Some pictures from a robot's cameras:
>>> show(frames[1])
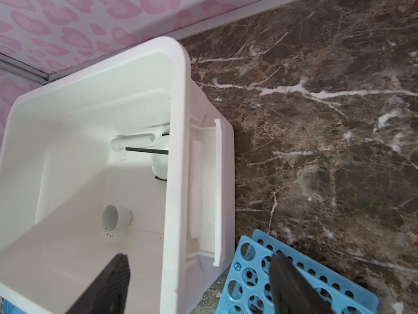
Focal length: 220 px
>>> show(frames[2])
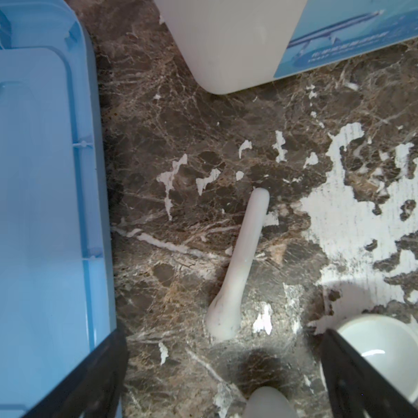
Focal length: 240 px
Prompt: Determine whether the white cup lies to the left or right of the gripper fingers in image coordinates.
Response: right

